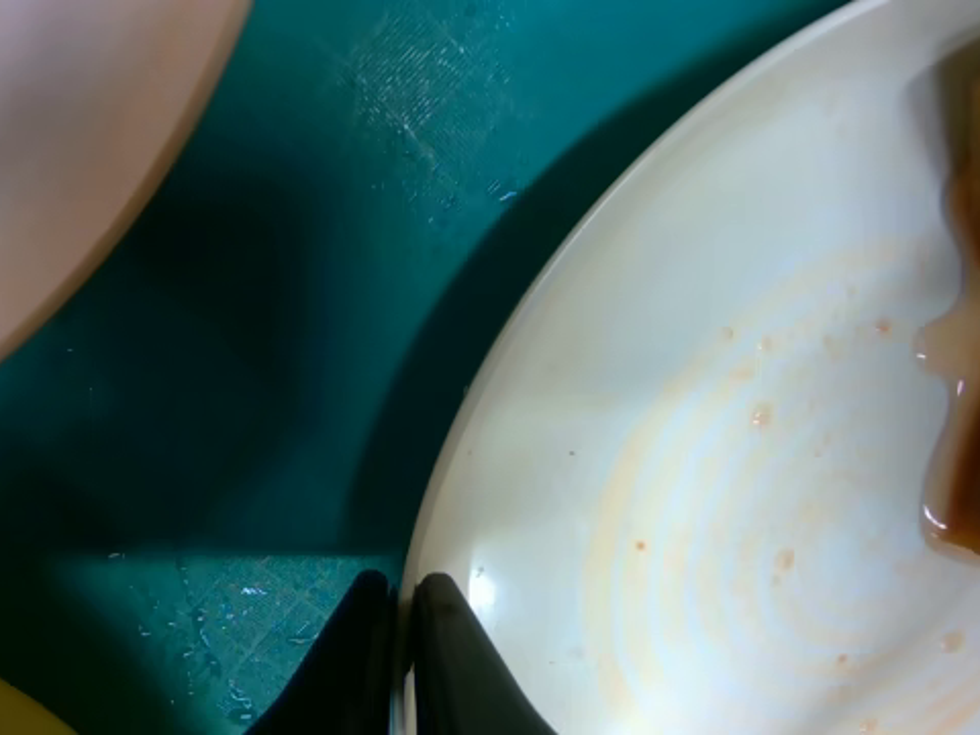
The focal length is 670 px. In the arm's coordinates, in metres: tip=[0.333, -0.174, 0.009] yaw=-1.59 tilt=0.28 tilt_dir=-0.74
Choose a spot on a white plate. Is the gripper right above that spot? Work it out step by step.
White plate: at (668, 527)
Where the gripper would land: (384, 558)
Gap right in the image ≈ 0.049 m
Gap up in the image ≈ 0.002 m
Image right, in the arm's axes = (cos(yaw), sin(yaw)) = (cos(-1.59), sin(-1.59)) = (-0.019, -1.000)
Image up, in the arm's axes = (-sin(yaw), cos(yaw)) = (1.000, -0.019)
Move = gap right * image right + gap up * image up = 0.049 * (-0.019, -1.000) + 0.002 * (1.000, -0.019) = (0.001, -0.049) m
New position = tip + move = (0.333, -0.174) + (0.001, -0.049) = (0.334, -0.223) m
Length of the move = sqrt(0.001^2 + (-0.049)^2) = 0.049 m
Lined up (within 0.02 m)? 0.049 >= 0.02, so no
